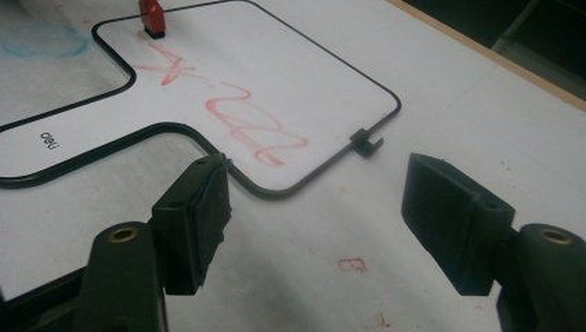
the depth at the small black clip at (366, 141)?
8.0in.

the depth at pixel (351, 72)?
10.3in.

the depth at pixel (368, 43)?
12.4in.

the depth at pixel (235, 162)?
6.7in.

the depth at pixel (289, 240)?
5.9in.

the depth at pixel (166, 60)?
8.5in.

